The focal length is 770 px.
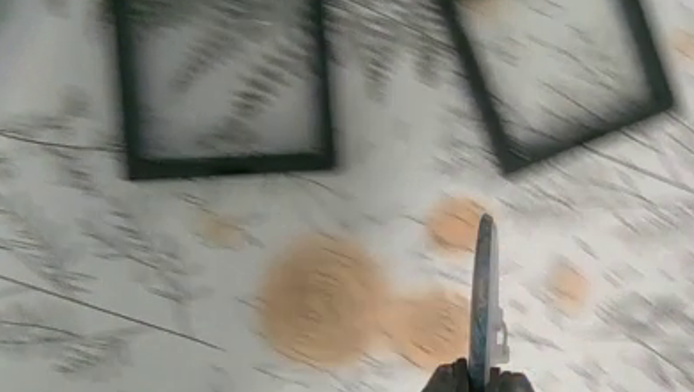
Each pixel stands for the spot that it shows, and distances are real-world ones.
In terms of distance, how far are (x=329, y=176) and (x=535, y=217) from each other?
7.4 cm

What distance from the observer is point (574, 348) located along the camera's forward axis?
268 millimetres

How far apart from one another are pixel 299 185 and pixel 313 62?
1.61 inches

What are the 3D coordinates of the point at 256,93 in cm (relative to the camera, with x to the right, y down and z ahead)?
(-2.8, -3.3, 26.9)

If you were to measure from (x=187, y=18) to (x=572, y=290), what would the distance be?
159mm

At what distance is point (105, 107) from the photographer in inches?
10.66

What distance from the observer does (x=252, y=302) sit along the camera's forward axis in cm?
27.0

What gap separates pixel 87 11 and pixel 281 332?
120mm

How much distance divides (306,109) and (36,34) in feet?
0.286

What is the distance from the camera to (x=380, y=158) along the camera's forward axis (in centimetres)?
27.0

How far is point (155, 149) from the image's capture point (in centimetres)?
26.8

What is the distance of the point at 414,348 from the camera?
0.269 meters

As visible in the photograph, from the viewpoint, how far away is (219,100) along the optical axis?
26.9 cm

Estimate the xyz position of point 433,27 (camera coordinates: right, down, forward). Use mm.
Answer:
(31, -57, 270)

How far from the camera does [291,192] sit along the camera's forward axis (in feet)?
0.888

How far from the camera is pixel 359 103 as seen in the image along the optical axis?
0.889 ft

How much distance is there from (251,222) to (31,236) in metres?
0.070

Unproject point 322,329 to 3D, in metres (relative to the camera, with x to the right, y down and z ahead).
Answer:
(-0.008, 0.047, 0.270)
